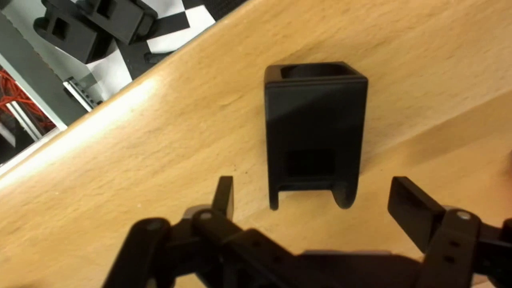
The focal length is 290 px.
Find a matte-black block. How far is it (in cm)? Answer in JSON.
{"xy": [315, 92], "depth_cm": 12.8}
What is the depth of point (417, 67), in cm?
16.4
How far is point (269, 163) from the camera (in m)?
0.143
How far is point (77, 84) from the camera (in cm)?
38.7
